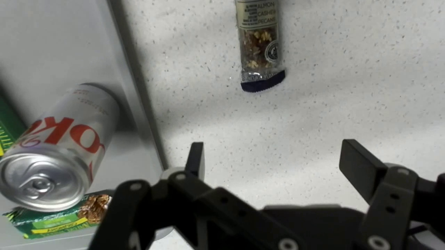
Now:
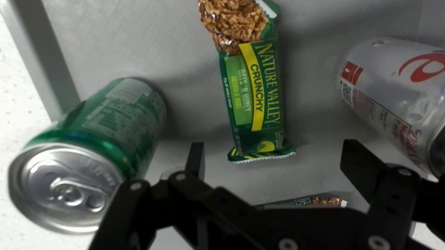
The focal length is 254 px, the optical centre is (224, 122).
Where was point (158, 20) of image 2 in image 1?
out of view
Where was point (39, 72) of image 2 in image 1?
out of view
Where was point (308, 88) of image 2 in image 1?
hidden
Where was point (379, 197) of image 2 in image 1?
on the gripper
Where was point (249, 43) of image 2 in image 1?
out of view
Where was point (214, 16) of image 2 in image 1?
out of view
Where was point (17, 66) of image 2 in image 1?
out of view
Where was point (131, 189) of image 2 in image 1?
on the gripper
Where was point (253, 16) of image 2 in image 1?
out of view
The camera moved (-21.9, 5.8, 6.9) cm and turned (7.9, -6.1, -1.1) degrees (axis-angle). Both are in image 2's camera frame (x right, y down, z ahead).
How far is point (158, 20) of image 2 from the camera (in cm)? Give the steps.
Match in image 1: out of view, so can't triangulate
Depth by eye ≈ 18.4 cm
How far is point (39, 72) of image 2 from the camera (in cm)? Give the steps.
Match in image 1: out of view, so can't triangulate
Depth by eye ≈ 18.3 cm
